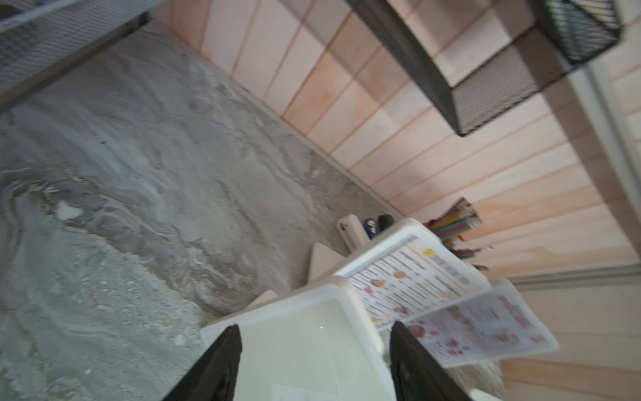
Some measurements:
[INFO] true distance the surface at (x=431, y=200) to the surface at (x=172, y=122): 0.572 m.
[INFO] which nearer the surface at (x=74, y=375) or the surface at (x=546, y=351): The surface at (x=74, y=375).
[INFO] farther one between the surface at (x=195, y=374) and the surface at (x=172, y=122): The surface at (x=172, y=122).
